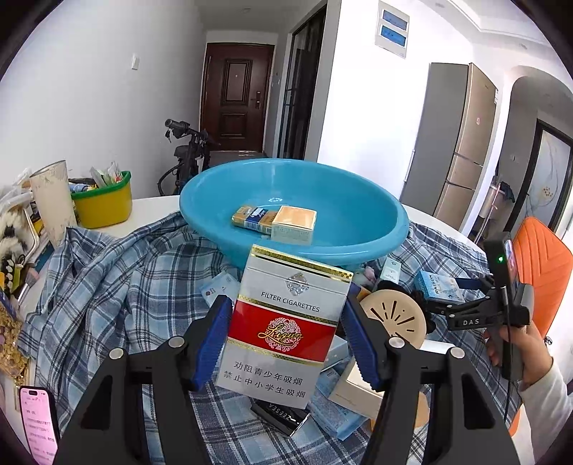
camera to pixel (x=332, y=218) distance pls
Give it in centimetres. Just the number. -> 44.2
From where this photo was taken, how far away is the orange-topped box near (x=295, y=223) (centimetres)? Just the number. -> 31.4
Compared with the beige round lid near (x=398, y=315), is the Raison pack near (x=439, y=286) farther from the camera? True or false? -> true
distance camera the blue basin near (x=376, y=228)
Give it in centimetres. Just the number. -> 34.6
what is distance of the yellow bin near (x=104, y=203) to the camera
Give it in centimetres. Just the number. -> 31.8
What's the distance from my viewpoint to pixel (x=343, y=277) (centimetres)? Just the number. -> 11.1
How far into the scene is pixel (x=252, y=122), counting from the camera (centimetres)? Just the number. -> 365.7
